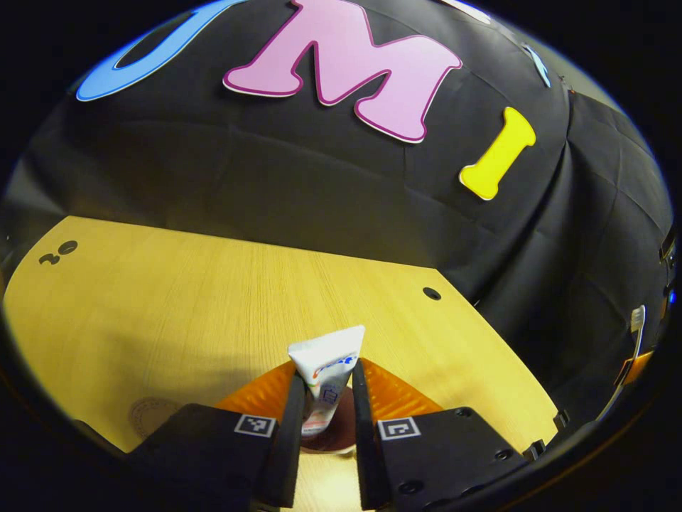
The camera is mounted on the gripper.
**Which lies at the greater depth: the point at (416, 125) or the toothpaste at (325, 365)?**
the point at (416, 125)

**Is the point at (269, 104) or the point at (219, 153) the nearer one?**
the point at (269, 104)

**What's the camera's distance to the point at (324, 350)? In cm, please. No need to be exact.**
around 10 cm

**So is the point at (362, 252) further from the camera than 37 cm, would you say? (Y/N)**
Y

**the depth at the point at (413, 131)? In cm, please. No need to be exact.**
around 31 cm

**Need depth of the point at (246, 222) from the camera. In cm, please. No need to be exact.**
around 38 cm

